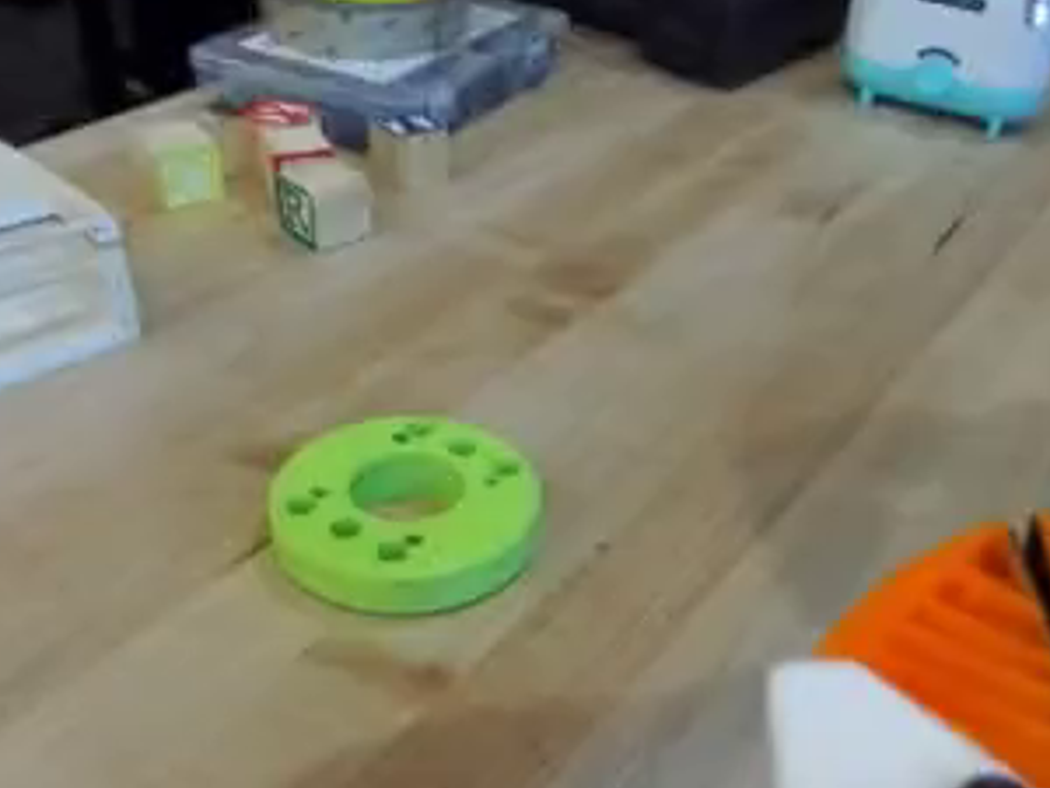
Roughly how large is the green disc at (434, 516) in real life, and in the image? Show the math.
True size ≈ 8.6 cm
Edge pixels: (271, 516), (540, 516)
Apparent size = 540 - 271 = 269 px
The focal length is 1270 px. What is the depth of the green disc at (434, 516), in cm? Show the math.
Distance = focal length · true size / apparent size = 1270 · 8.6 / 269 = 40.6 cm
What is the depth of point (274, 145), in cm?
60.4
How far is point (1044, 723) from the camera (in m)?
0.13
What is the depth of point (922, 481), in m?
0.49
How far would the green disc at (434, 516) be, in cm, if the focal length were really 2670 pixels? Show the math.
Distance = focal length · true size / apparent size = 2670 · 8.6 / 269 = 85.4 cm
